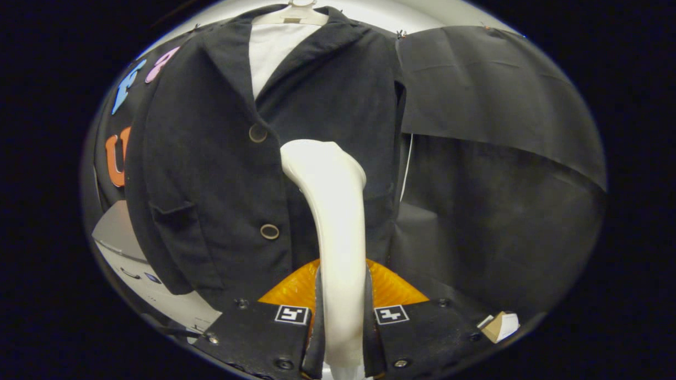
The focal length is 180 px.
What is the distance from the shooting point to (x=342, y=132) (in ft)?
0.623

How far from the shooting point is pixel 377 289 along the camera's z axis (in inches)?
3.59

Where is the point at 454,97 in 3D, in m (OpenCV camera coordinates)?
(0.404, -0.378, 0.435)

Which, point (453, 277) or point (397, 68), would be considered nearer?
point (397, 68)

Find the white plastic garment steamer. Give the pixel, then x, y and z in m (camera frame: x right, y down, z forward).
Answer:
(333, 209), at (-0.003, 0.015, 0.121)

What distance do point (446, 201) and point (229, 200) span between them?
0.724 metres

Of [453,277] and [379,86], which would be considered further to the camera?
[453,277]

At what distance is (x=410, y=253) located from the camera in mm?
767

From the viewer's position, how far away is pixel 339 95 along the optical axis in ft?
0.590

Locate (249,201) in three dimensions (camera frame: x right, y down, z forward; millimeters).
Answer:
(-87, 13, 159)

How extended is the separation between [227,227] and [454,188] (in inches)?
28.17

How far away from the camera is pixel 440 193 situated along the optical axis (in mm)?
649

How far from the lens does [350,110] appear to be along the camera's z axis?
188 mm

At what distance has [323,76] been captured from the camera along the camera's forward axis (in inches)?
6.56

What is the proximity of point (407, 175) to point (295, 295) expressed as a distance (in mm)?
809

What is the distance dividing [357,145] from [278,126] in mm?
93

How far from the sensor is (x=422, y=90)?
1.815ft

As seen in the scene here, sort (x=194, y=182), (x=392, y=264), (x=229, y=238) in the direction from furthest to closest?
(x=392, y=264) → (x=229, y=238) → (x=194, y=182)
